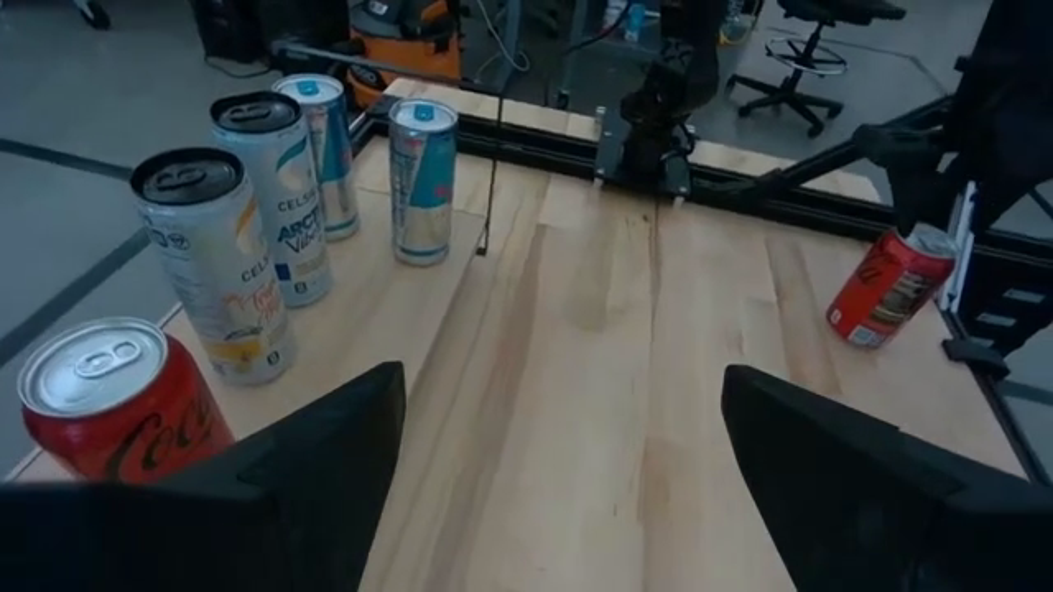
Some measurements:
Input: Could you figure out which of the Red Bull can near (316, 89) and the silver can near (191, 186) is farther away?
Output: Red Bull can
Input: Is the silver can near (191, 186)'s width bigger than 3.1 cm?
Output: yes
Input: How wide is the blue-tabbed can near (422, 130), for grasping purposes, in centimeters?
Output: 5.0
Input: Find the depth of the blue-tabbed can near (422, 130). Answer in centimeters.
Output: 39.1
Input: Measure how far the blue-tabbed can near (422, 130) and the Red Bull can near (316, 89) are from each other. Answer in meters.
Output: 0.096
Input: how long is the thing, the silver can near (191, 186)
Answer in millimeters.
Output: 157
